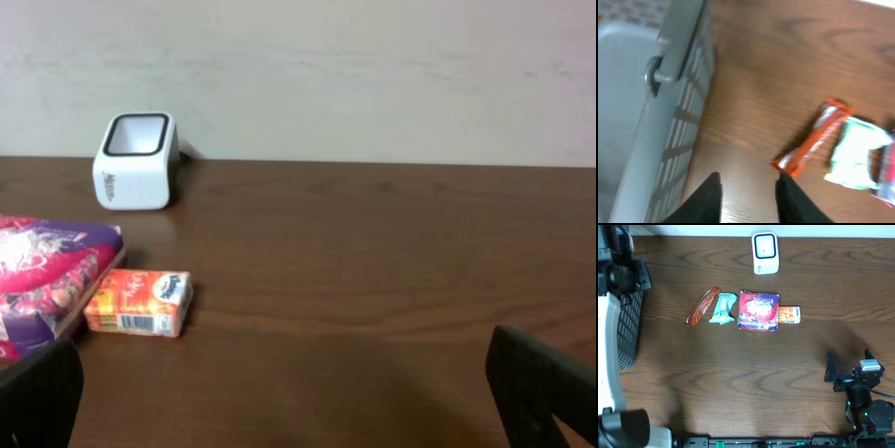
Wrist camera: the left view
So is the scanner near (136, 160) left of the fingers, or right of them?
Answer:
Hmm, left.
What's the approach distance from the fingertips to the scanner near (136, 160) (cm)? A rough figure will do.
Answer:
It's 38 centimetres.
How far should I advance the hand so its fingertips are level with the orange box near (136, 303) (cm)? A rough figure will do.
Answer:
That'd be 18 centimetres.
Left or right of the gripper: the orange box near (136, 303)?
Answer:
Hmm, left.
